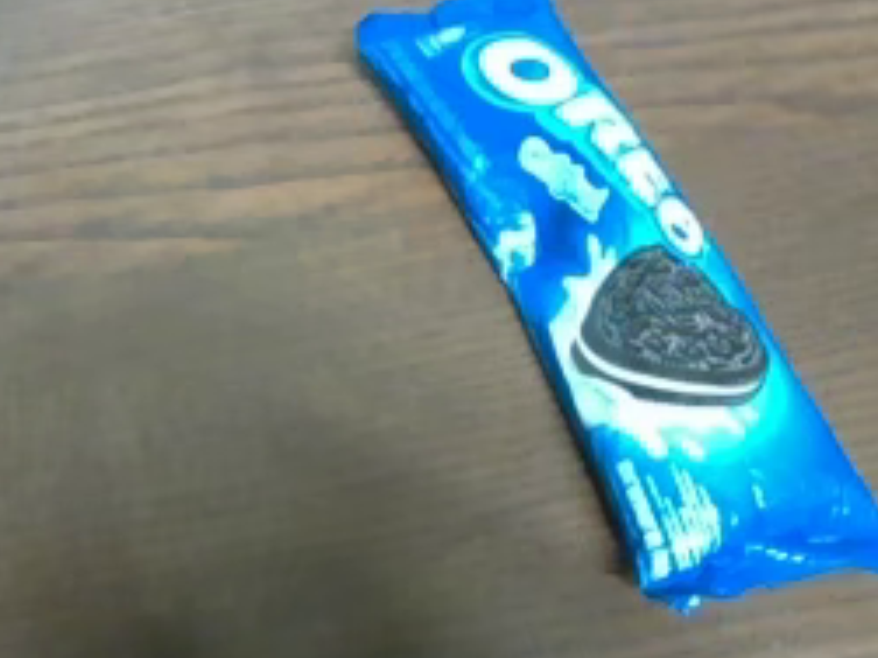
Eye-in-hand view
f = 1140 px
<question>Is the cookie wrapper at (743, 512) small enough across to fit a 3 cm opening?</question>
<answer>No.</answer>
